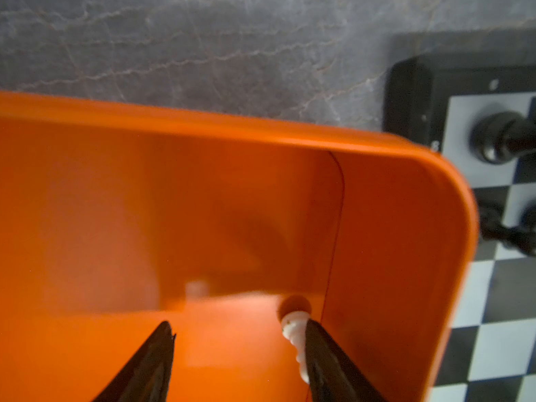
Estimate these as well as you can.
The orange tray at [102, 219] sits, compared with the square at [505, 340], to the left in the photo.
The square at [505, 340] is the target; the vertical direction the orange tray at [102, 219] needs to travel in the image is down.
